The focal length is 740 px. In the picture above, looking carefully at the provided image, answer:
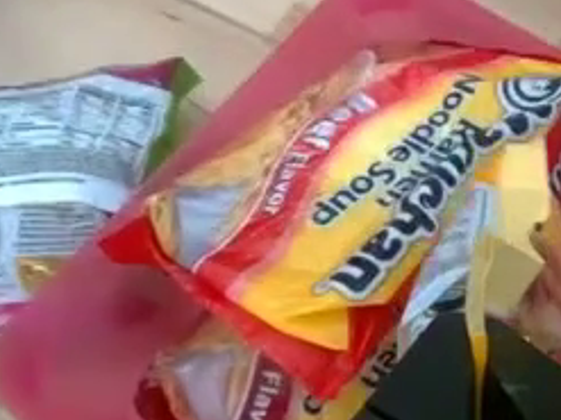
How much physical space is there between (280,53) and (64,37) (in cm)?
16.9

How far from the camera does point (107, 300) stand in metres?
0.25

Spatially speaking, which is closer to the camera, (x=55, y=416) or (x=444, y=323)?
(x=444, y=323)

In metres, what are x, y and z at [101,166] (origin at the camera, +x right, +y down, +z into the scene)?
(-0.064, -0.016, 0.285)

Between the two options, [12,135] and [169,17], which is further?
[169,17]

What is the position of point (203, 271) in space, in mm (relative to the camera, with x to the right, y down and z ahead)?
(-19, 16, 201)

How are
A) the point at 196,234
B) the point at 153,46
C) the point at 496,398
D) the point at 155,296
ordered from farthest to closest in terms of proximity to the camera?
the point at 153,46 → the point at 155,296 → the point at 196,234 → the point at 496,398

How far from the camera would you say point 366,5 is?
0.26 meters

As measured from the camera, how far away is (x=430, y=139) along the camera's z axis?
20.8cm

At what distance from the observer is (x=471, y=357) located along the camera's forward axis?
0.282 feet

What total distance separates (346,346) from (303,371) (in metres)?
0.01

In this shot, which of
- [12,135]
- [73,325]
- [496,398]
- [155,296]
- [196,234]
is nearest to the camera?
[496,398]

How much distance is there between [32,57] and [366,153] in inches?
8.78

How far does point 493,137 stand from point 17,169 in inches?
6.97

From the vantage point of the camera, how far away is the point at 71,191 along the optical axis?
0.28 metres

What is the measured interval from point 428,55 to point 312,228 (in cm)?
7.8

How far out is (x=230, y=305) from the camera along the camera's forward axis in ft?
0.62

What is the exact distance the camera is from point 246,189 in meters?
0.22

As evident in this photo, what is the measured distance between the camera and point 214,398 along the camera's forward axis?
0.740 feet

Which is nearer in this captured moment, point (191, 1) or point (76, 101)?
point (76, 101)

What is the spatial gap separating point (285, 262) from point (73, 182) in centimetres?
11.7

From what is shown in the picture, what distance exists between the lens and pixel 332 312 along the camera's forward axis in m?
0.18

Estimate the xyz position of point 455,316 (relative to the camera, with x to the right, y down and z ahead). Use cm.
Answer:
(2.4, 1.5, 9.9)
